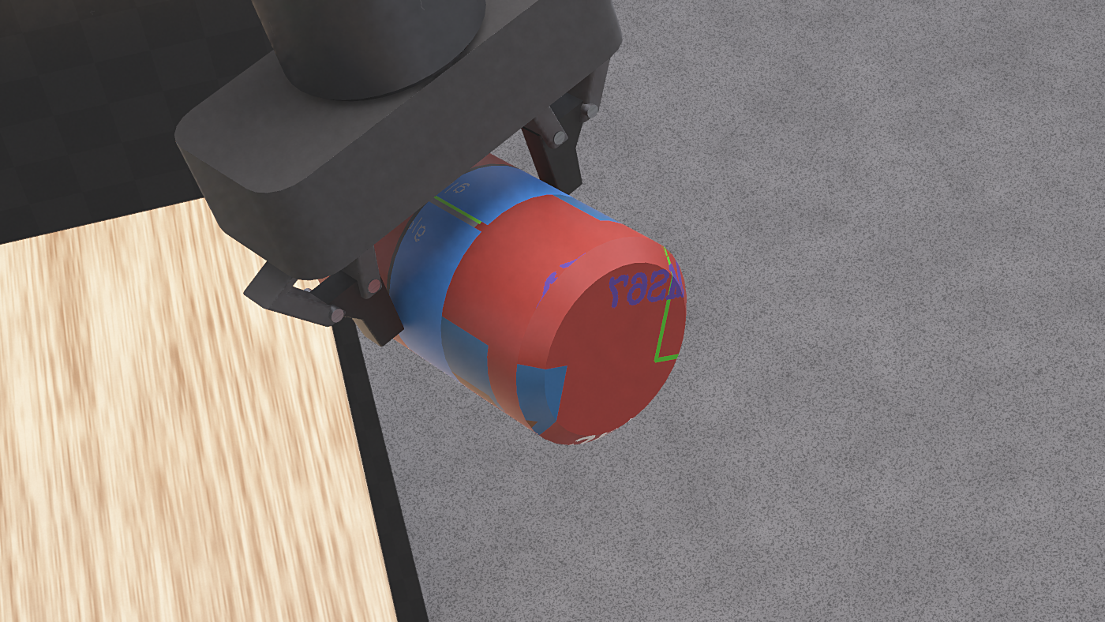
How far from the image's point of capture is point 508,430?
1839 mm

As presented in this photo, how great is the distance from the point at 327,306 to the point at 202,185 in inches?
2.13

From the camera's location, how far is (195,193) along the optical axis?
1.295 m

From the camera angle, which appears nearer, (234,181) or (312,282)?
(234,181)

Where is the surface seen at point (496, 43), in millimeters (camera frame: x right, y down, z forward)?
(-16, -78, 605)

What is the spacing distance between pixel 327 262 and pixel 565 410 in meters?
0.088

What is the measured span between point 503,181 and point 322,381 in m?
0.396

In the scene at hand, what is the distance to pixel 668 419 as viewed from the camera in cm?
183.1

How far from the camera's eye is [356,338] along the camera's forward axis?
143.0 centimetres

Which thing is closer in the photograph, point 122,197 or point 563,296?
point 563,296

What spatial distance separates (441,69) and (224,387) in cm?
47.1

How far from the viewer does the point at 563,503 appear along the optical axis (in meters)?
1.783

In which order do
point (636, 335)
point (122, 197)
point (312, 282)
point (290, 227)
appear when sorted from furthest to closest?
point (122, 197), point (312, 282), point (636, 335), point (290, 227)

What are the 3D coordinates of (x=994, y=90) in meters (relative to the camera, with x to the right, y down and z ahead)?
(0.436, -0.218, 2.059)

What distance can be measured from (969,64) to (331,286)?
60.74 inches

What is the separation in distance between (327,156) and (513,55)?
67mm

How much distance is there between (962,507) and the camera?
5.726ft

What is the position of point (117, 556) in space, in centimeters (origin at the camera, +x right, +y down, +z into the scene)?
(-20.4, 11.5, 97.5)

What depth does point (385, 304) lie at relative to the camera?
2.138ft

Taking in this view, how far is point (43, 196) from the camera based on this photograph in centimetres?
126.8

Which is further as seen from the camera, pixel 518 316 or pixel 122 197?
pixel 122 197

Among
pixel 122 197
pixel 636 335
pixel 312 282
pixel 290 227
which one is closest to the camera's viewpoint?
pixel 290 227

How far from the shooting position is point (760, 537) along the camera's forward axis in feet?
5.720
